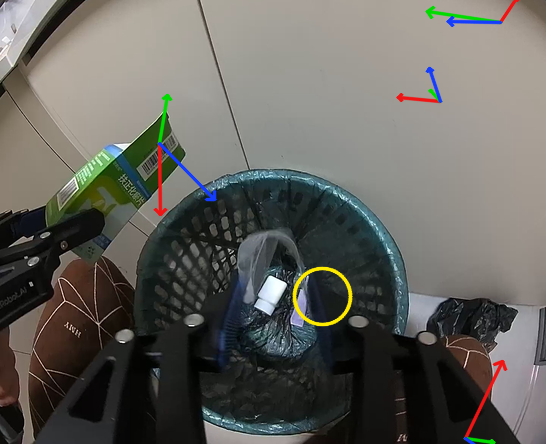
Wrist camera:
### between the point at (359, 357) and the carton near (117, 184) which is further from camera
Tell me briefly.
Farther: the carton near (117, 184)

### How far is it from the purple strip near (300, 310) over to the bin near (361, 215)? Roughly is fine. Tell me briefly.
Straight line: 26 cm.

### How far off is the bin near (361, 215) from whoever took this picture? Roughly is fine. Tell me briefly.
Looks like 23 cm.

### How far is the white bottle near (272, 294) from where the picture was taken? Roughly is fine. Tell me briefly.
41 cm from the camera.

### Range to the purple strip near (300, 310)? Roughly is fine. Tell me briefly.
It's 42 cm away.

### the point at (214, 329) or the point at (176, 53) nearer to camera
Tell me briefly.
Should be the point at (214, 329).

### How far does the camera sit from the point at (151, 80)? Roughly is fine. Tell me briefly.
Estimated at 18 cm.

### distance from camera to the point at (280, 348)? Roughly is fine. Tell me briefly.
The depth is 40 cm.

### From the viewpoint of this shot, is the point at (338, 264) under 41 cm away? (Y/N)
Y.

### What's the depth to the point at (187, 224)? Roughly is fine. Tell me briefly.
Looks like 27 cm.

